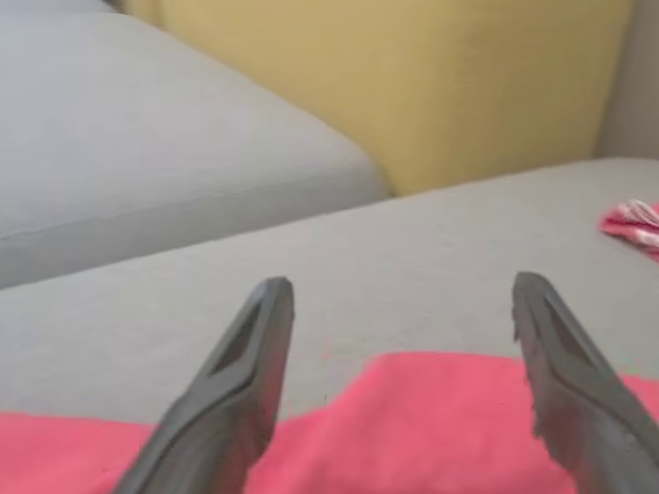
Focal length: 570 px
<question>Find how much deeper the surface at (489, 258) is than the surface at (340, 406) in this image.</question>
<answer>19 centimetres.</answer>
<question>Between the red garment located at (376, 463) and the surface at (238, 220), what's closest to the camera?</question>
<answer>The red garment located at (376, 463).</answer>
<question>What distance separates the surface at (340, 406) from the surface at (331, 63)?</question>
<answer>69 centimetres.</answer>
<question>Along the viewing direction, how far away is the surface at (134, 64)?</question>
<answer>93 centimetres.</answer>
